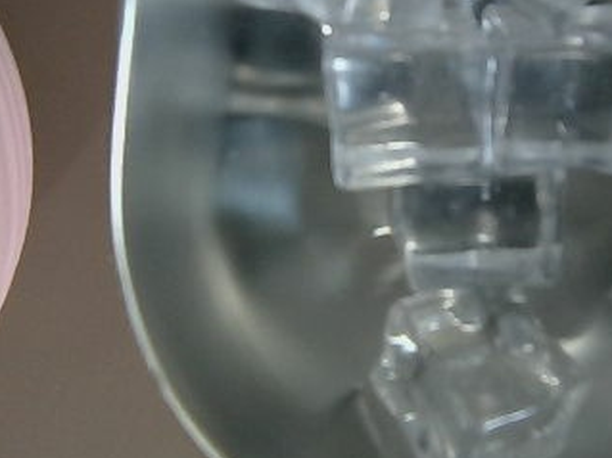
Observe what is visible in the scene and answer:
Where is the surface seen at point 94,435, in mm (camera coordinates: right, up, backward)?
(-76, -75, -345)

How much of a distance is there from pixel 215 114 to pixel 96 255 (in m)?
0.148

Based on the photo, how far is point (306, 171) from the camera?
192 millimetres

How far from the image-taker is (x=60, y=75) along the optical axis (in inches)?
11.80

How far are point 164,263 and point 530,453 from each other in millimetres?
72

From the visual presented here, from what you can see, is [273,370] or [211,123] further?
[211,123]

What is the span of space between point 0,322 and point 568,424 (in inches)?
9.31

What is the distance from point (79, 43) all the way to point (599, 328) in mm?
195

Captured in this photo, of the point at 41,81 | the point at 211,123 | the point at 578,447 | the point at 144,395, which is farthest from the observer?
the point at 144,395

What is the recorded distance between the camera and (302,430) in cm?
15.2

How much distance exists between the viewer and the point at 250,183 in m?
0.187

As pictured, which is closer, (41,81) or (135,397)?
(41,81)

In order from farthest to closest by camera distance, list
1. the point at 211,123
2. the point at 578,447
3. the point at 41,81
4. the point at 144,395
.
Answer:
the point at 144,395, the point at 41,81, the point at 211,123, the point at 578,447

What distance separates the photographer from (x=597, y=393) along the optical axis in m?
0.161

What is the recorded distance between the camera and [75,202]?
1.031 feet

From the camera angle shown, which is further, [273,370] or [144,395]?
[144,395]

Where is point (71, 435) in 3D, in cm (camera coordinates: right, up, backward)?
(-8.4, -7.5, -34.6)

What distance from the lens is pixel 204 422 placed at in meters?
0.148

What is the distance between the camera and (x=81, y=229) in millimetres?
317

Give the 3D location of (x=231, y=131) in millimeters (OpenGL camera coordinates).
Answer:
(-15, 20, -187)

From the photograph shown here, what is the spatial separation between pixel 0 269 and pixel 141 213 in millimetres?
83

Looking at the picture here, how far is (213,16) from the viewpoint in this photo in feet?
0.611

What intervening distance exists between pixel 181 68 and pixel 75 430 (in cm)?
20.5
